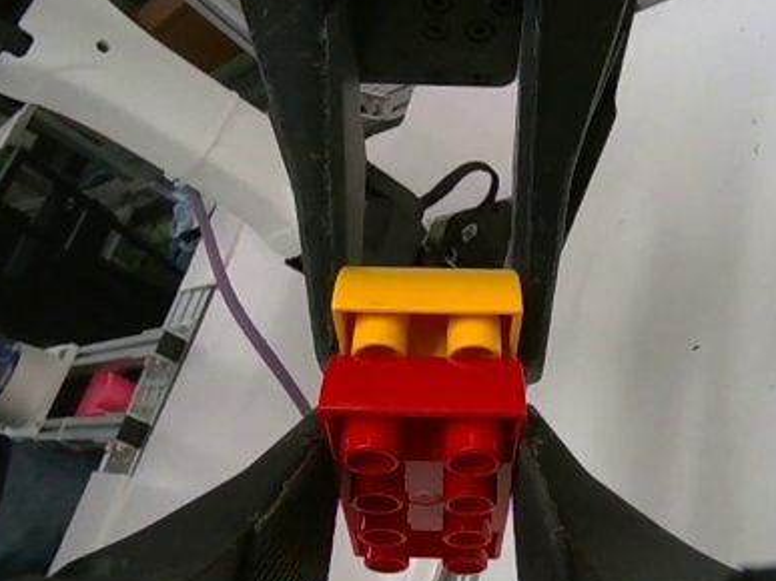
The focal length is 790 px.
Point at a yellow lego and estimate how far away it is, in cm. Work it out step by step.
Position in the image: (392, 311)
Edges: (333, 312), (520, 312)
Size in the image = 520 - 333 = 187 px
True size ≈ 3.0 cm
Depth = focal length * true size / size in the image = 790 * 3.0 / 187 = 12.7 cm
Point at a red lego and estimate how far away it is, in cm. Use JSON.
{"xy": [424, 431], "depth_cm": 12.5}
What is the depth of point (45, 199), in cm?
207.7
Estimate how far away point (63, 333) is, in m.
2.167
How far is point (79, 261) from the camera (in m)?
2.172
